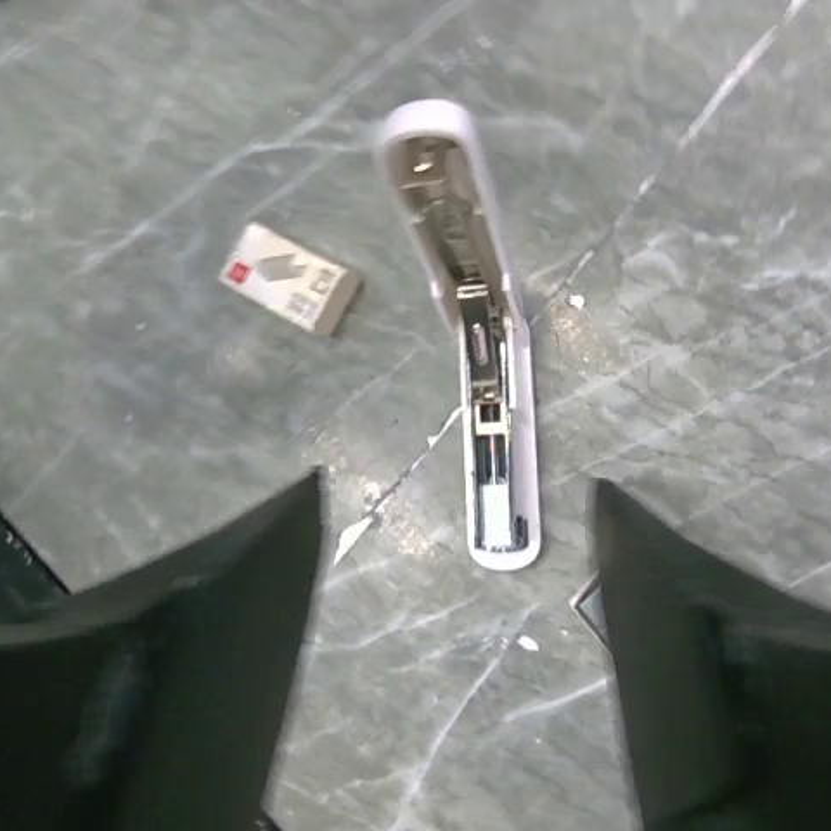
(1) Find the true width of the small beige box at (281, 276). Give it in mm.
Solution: 30 mm
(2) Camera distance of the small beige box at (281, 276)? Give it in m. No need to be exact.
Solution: 0.30 m
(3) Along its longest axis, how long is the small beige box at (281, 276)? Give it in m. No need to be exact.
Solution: 0.06 m
